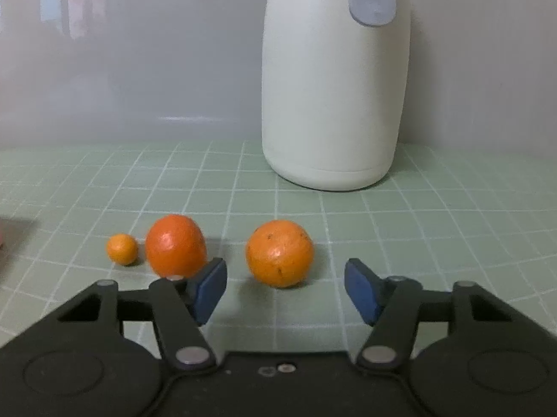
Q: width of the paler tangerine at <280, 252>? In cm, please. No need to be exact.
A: My estimate is 4 cm.
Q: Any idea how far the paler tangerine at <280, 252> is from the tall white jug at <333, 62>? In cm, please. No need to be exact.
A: The distance is about 13 cm.
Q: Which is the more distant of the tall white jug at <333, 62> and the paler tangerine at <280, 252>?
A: The tall white jug.
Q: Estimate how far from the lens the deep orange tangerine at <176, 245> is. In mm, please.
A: Depth: 161 mm.
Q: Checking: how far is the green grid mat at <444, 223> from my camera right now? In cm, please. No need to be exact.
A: It's roughly 23 cm from the lens.
